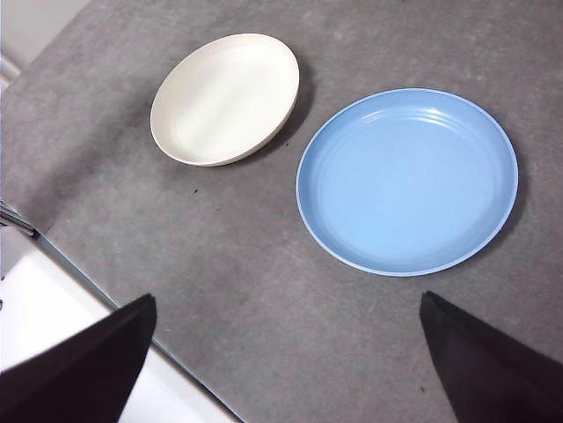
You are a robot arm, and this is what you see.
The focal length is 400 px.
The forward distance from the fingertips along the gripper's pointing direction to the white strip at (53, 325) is 26.8 cm.
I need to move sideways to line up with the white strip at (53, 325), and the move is 26.5 cm left.
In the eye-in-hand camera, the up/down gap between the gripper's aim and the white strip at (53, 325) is 21.1 cm down.
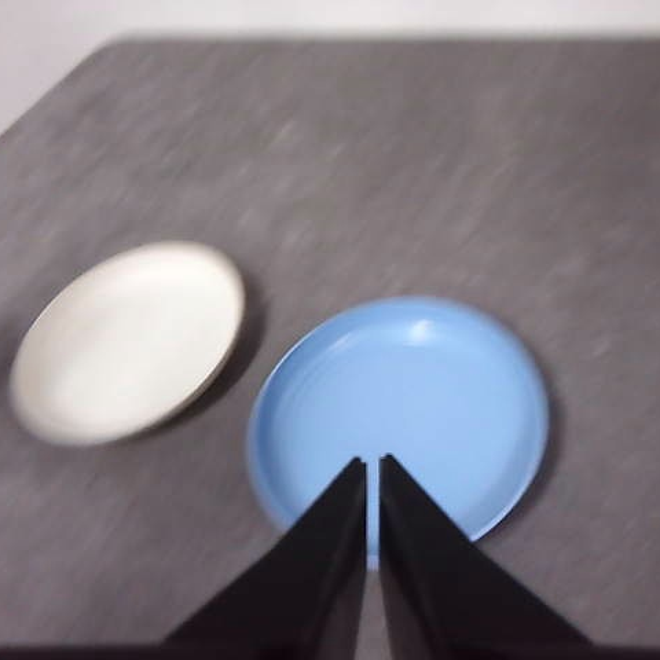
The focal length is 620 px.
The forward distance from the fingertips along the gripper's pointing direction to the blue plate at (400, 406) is 28.6 cm.
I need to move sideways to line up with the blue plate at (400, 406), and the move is 2.2 cm right.
